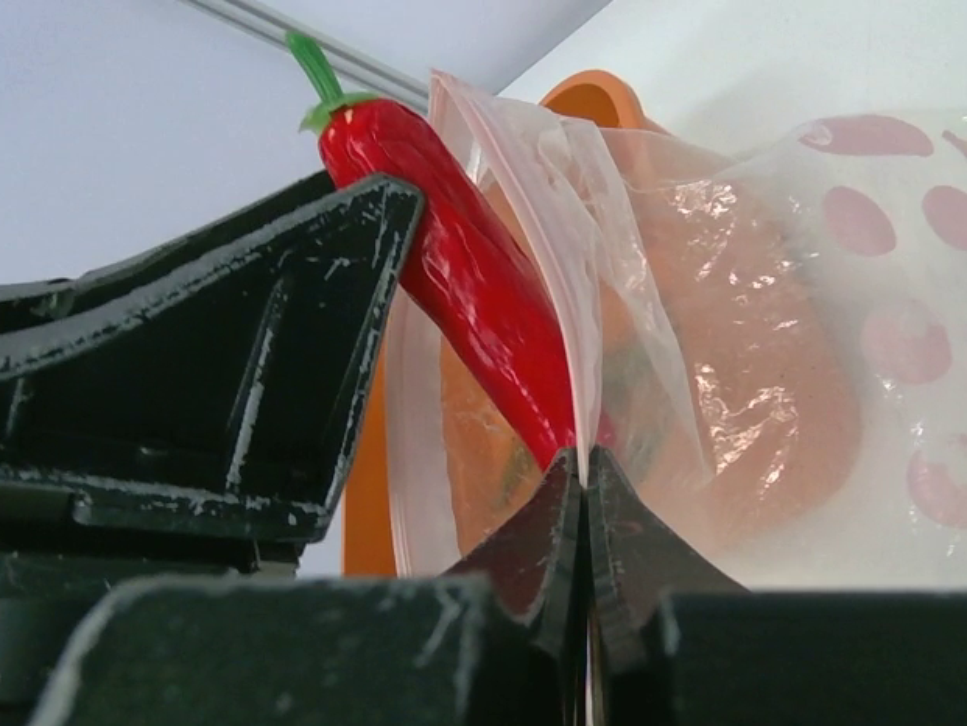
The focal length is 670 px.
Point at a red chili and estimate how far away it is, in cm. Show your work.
Pixel: (472, 281)
Edge pixels: (407, 257), (485, 200)
Span in pixels = √((485 − 407)² + (257 − 200)²) = 97 px
Actual span ≈ 2.4 cm
Distance = focal length × actual span / span in pixels = 670 × 2.4 / 97 = 16.6 cm
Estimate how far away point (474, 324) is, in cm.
15.8
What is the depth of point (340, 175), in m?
0.161
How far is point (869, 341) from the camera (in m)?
0.328
